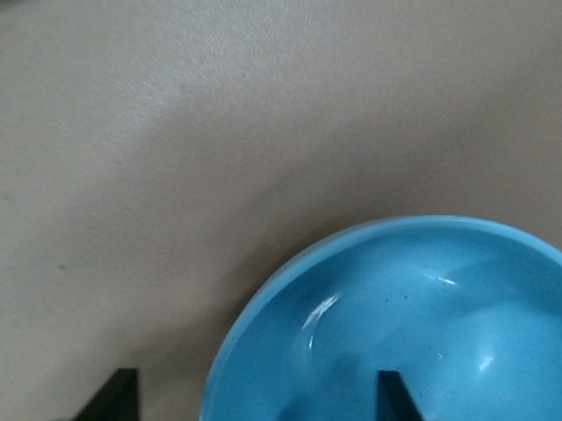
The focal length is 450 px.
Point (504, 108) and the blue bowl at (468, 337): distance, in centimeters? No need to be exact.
9
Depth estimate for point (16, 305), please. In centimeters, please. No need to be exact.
17
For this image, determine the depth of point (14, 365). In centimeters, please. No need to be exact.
17
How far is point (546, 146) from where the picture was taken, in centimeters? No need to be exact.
17
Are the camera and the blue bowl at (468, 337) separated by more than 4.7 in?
Yes.
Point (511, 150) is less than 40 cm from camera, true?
Yes.
